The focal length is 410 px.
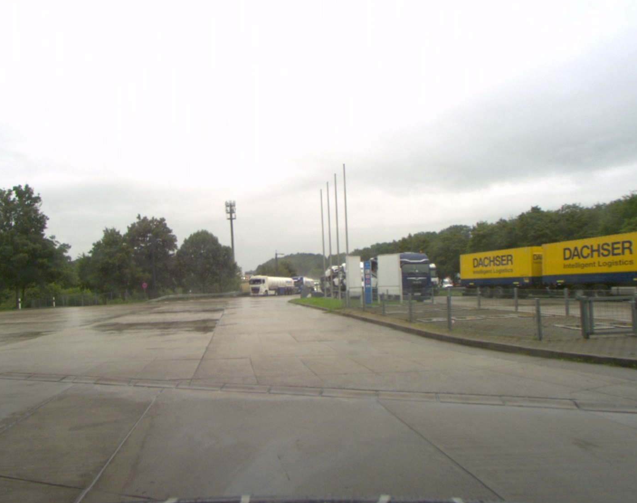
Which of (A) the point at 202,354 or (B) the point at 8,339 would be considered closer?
(A) the point at 202,354

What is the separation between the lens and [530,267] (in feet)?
111

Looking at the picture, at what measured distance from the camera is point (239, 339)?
12.4 m

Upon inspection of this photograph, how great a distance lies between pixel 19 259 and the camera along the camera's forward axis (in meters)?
35.9

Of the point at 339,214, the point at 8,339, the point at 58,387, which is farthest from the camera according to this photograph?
the point at 339,214

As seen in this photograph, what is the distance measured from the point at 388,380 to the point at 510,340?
15.4ft

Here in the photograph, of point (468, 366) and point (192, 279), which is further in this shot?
point (192, 279)

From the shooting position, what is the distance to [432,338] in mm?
11595

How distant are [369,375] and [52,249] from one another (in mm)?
42647

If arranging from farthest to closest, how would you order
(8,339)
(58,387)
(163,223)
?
(163,223), (8,339), (58,387)

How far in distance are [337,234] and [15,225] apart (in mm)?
32316

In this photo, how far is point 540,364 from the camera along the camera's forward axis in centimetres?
855

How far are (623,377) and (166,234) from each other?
56250 millimetres

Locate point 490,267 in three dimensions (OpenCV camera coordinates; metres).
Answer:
(13.85, 1.50, 37.56)

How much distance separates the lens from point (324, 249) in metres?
37.3

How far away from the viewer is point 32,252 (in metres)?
36.9

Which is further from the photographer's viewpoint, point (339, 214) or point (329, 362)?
point (339, 214)

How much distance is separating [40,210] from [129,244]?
1452 cm

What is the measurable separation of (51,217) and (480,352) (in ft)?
153

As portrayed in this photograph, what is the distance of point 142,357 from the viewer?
9.10 meters

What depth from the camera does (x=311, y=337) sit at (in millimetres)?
12633

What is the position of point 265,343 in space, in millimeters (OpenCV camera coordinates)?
(-1589, 2665, 11731)

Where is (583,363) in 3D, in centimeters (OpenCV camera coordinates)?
(459, 203, 811)
